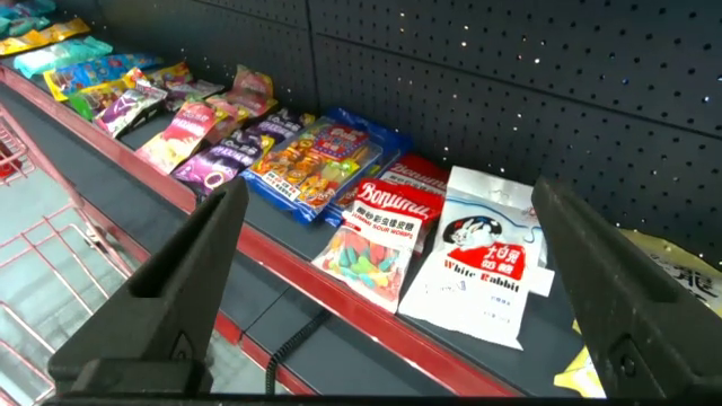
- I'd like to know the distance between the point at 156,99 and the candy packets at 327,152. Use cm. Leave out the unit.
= 42.5
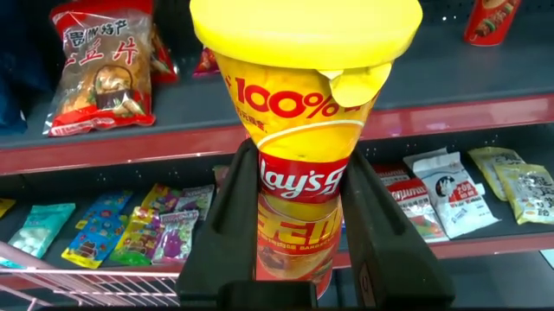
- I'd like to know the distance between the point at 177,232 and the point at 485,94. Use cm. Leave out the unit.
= 72.4
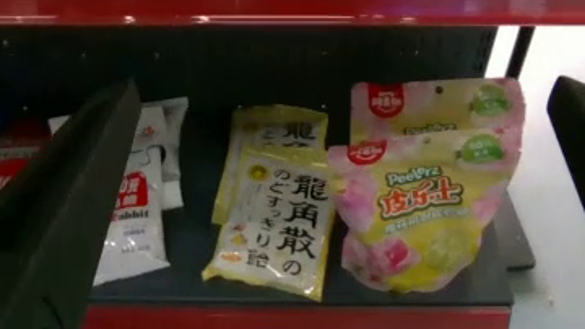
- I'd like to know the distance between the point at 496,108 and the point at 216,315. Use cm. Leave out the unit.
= 36.6
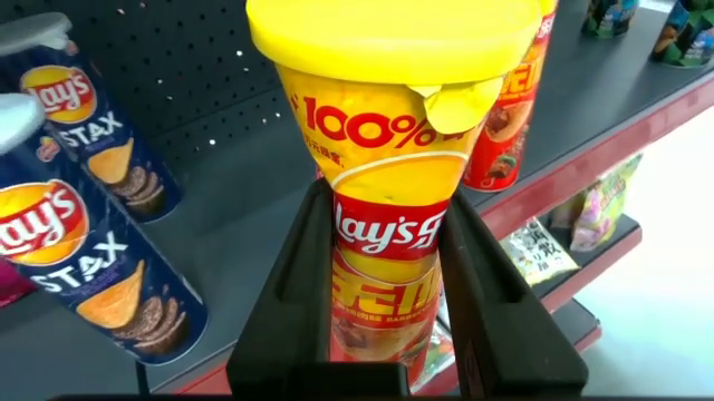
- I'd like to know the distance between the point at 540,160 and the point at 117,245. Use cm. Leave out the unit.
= 38.5
